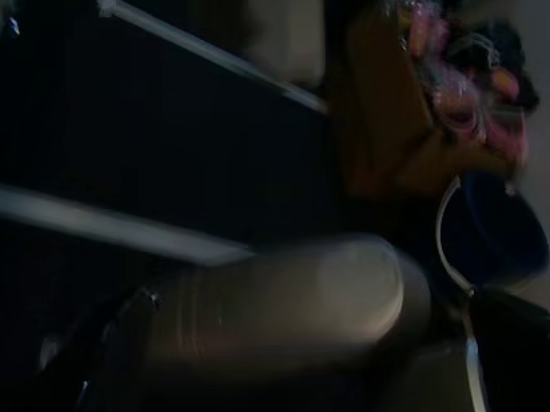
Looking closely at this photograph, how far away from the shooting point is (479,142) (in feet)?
4.164

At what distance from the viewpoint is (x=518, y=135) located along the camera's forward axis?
1.353m

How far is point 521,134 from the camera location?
1360 millimetres

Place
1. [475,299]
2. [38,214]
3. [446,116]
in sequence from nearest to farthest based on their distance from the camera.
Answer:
1. [475,299]
2. [38,214]
3. [446,116]

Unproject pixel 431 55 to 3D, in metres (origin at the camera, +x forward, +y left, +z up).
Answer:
(1.340, -0.380, 0.366)

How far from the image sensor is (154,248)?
997mm

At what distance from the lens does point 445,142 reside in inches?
49.30

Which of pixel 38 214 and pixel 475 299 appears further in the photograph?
pixel 38 214

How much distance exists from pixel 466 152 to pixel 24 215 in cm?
95.0

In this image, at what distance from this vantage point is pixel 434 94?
126.1 centimetres

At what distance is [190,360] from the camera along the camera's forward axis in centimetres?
11.5

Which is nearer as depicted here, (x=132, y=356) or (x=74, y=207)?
(x=132, y=356)

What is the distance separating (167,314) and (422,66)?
1302mm

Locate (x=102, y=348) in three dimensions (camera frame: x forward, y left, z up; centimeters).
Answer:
(8.2, 2.7, -2.2)

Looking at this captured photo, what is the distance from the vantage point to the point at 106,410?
78 mm

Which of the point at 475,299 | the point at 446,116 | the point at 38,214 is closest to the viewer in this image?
the point at 475,299

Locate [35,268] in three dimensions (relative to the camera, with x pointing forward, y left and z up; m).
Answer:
(0.867, 0.392, -0.103)

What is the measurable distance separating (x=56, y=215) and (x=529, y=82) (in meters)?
1.151

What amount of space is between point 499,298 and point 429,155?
1.202 m

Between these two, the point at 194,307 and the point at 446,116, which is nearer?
the point at 194,307

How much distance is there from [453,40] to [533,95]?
24.1 cm

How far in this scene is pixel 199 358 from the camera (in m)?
0.116

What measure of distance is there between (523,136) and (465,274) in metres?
0.398
